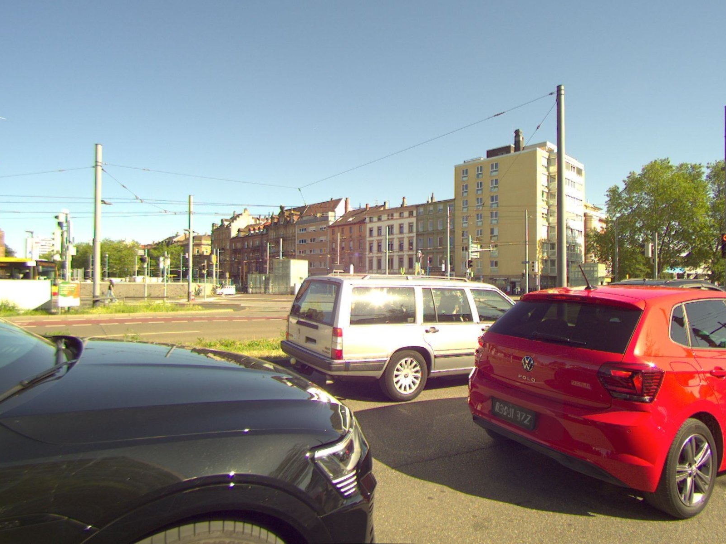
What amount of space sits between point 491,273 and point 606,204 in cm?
2119

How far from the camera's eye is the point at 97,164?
19931 millimetres

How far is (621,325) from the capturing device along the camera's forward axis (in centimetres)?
292

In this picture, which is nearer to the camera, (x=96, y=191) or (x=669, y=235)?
(x=96, y=191)

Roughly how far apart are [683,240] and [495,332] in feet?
246

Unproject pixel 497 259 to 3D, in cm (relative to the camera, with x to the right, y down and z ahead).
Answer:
(2292, -194, 7573)

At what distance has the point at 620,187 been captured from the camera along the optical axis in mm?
71963

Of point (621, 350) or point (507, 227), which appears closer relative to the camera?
point (621, 350)

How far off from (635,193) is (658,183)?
421 centimetres

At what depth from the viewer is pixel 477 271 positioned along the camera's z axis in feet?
258

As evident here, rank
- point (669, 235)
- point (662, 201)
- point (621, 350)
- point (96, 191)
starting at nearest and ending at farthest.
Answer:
point (621, 350) → point (96, 191) → point (662, 201) → point (669, 235)

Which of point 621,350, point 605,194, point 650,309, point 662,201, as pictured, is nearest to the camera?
point 621,350

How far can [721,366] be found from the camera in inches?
122

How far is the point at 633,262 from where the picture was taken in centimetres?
6218

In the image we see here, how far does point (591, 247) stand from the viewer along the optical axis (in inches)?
2728

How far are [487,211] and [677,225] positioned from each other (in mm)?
27412

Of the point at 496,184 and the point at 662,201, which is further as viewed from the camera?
the point at 496,184

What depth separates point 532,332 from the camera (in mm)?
3251

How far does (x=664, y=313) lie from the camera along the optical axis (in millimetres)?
3093

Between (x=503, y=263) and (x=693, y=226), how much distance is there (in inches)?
1032

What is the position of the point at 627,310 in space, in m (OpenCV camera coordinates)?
(1.79, 0.25, 3.01)

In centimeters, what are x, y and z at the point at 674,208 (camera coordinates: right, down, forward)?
(4268, -842, 6112)

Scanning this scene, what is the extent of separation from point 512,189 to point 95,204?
66.3m
